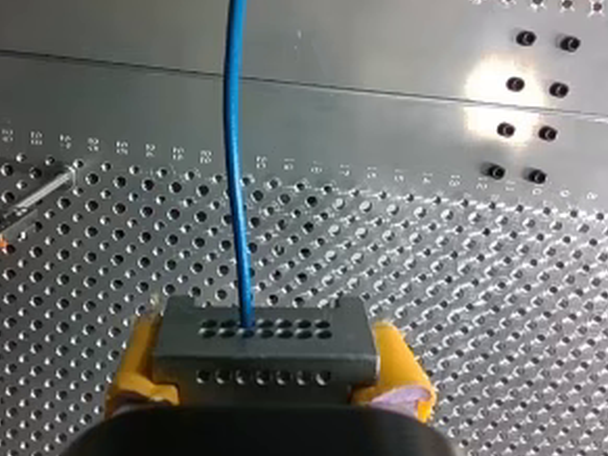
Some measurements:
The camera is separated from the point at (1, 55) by 41.9 centimeters.
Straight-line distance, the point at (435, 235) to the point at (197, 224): 17.6 centimeters.
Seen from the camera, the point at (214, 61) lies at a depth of 42.8 centimeters.
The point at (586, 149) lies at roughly 46.3 centimeters from the camera.
